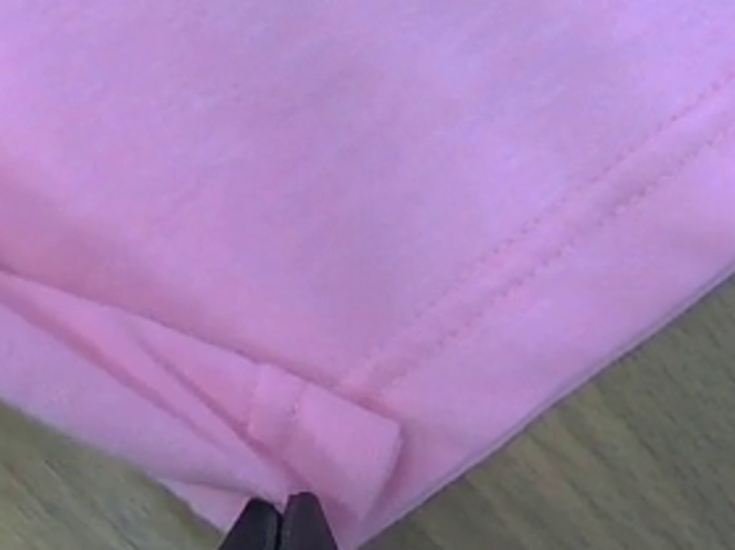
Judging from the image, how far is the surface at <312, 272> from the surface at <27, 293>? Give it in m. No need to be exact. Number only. 0.04
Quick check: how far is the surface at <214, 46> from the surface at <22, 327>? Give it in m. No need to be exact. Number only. 0.05
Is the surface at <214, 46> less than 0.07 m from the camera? nope
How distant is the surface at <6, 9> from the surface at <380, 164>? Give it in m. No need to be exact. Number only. 0.06
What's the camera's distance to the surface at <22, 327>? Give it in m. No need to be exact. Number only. 0.16
